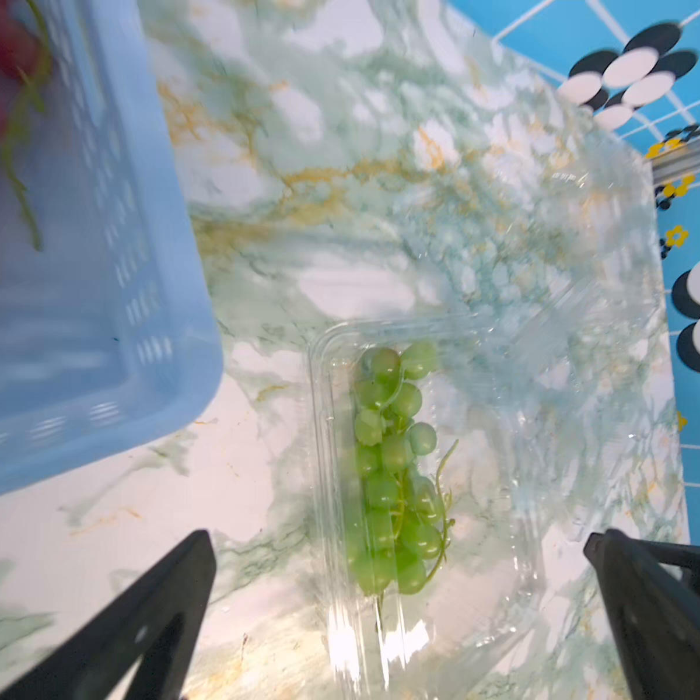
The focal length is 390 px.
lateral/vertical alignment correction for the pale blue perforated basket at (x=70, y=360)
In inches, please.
5.3 inches left, 0.2 inches up
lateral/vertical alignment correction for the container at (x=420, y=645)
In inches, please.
0.6 inches right, 7.9 inches down
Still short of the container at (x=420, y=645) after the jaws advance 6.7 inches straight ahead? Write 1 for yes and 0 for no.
0
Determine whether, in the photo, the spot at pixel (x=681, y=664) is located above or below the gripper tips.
below
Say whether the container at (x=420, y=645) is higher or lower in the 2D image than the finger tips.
lower
